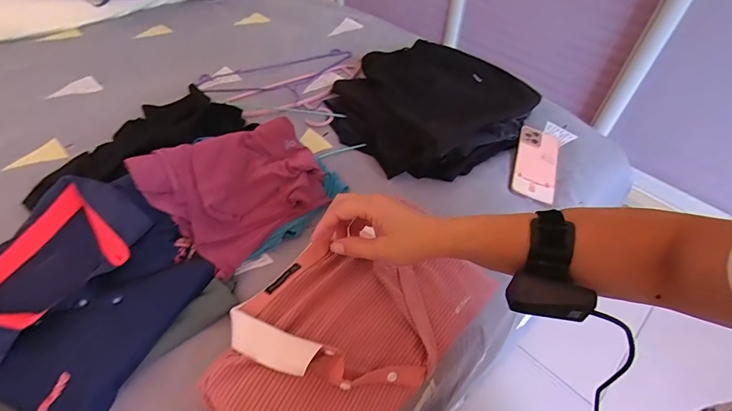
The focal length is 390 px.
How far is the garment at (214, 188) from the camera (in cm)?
56.3
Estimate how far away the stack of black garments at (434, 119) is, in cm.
74.5
